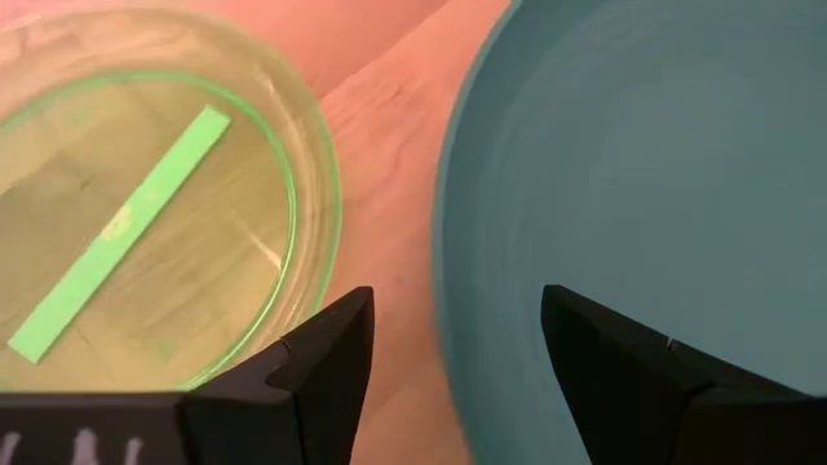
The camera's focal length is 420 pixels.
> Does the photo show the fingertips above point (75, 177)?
No.
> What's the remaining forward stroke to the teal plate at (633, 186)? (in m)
Approx. 0.050 m.
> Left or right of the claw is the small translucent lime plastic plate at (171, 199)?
Should be left.
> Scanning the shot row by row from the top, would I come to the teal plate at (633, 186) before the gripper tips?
Yes.
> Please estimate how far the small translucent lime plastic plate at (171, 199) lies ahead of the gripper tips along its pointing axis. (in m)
Approx. 0.042 m.
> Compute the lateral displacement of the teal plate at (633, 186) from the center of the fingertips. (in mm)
Best guess: 67 mm to the right.
